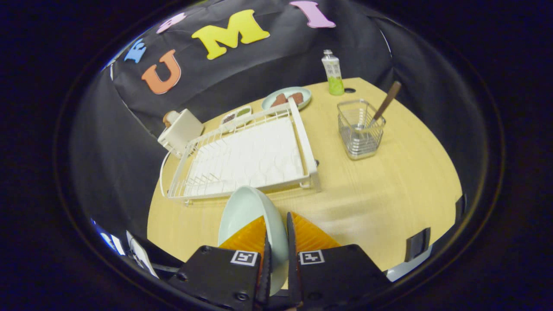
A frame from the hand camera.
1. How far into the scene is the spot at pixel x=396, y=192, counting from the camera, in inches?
7.6 inches.
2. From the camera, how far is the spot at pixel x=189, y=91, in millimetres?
590 millimetres.
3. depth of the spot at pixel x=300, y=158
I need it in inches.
12.3 inches.
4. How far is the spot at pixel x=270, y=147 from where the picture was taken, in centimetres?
35.2 centimetres.
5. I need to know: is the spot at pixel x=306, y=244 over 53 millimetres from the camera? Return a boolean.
True
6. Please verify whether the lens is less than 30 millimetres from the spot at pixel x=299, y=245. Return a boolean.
False
